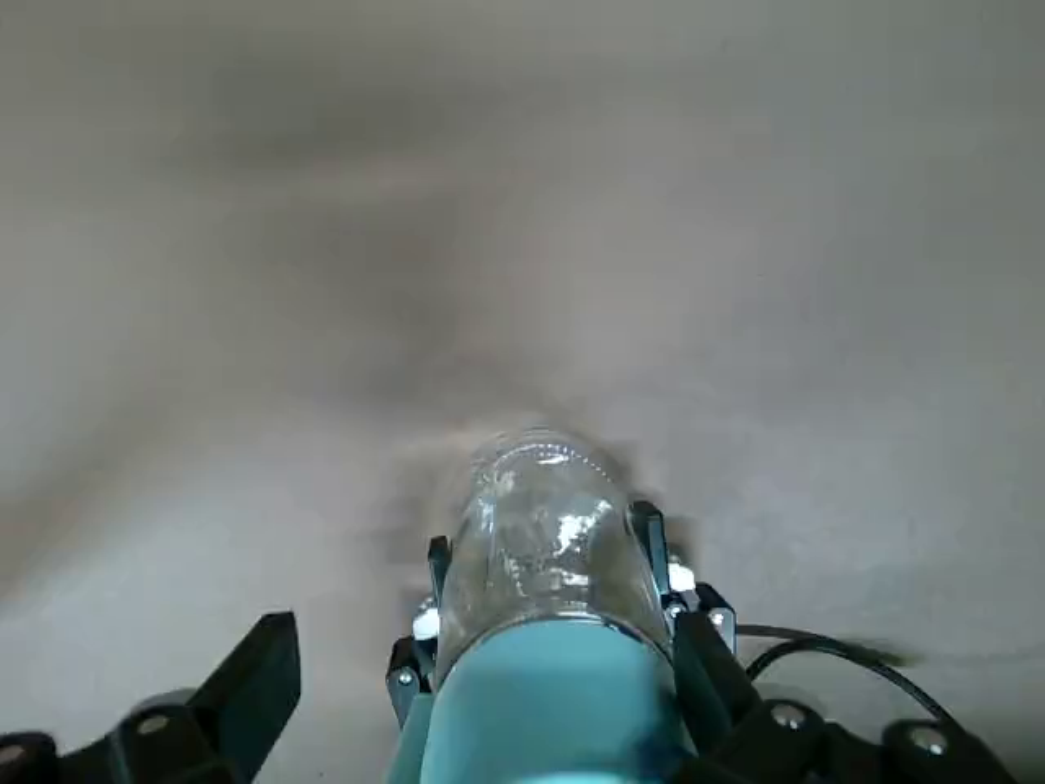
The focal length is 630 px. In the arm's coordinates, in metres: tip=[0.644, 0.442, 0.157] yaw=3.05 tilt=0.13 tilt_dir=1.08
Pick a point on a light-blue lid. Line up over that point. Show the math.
Light-blue lid: pixel (547, 704)
Going straight down, the gripper lands at: (519, 458)
Gap right in the picture ~ 0.015 m
Gap up in the picture ~ -0.008 m
Picture right, in the arm's axes = (cos(yaw), sin(yaw)) = (cos(3.05), sin(3.05)) = (-0.996, 0.091)
Picture up, in the arm's axes = (-sin(yaw), cos(yaw)) = (-0.091, -0.996)
Move = gap right * picture right + gap up * picture up = 0.015 * (-0.996, 0.091) + (-0.008) * (-0.091, -0.996) = (-0.014, 0.009) m
Target = tip + move = (0.644, 0.442) + (-0.014, 0.009) = (0.630, 0.451) m
Distance to move = sqrt((-0.014)**2 + 0.009**2) = 0.017 m
Lined up to begin with (within 0.02 m)? 0.017 < 0.02, so yes
